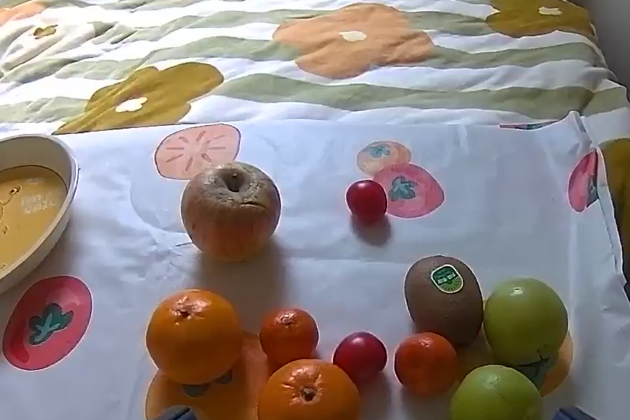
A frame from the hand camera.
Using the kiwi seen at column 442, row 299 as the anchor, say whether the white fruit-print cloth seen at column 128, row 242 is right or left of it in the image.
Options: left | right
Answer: left
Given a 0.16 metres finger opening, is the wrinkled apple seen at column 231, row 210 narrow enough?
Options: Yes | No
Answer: Yes
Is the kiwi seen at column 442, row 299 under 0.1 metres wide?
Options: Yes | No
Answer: Yes
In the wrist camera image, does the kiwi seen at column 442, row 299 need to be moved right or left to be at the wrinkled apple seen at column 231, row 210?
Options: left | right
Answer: left
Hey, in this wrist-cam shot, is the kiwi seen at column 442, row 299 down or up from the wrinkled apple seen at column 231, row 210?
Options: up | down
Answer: down
